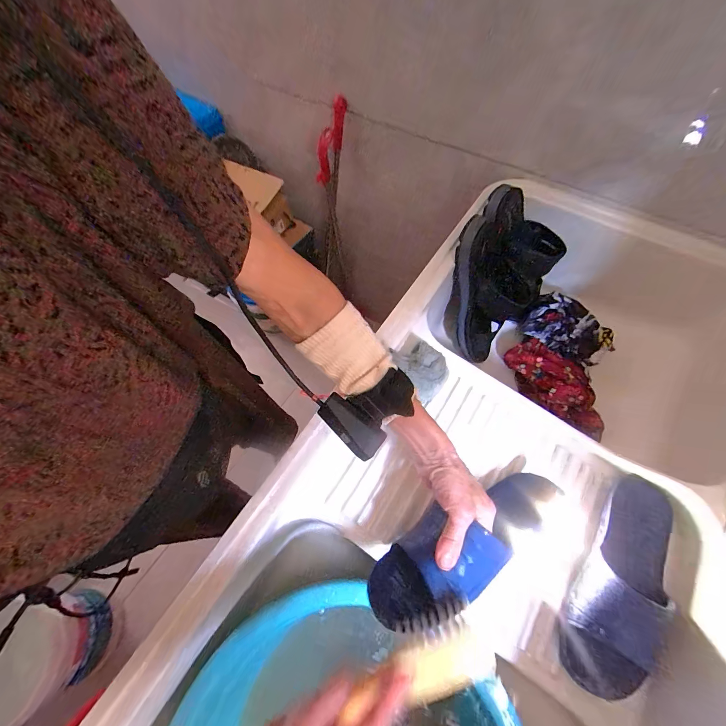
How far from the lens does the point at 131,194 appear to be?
15.8cm

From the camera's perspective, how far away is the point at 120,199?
0.510ft

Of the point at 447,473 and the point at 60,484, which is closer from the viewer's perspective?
the point at 60,484

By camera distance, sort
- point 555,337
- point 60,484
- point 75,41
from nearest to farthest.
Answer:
point 75,41, point 60,484, point 555,337

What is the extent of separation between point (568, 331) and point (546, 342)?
0.142 feet

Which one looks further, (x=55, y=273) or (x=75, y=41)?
(x=55, y=273)

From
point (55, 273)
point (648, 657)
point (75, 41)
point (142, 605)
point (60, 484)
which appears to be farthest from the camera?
point (142, 605)

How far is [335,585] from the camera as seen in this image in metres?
0.384

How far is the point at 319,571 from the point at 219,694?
169 mm

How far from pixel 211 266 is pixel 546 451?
0.500 m

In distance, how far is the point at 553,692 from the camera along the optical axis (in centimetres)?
37.4

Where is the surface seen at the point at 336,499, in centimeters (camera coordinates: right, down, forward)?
(-3.5, 17.6, 40.5)

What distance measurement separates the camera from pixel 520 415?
0.475 metres

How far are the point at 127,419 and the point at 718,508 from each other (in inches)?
25.51

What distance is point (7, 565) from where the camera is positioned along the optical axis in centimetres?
18.5

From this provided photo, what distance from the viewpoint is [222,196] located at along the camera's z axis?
195mm

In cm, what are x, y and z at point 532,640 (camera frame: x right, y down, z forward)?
(21.3, 34.8, 39.6)

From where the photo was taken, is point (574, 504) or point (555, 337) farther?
point (555, 337)

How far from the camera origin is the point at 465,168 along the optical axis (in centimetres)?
68.6

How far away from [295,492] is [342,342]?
21.8 centimetres

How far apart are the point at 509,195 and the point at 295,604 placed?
2.308ft

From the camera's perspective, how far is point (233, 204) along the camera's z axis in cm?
20.1

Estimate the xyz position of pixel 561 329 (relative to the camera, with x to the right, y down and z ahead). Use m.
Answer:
(0.390, -0.065, 0.619)
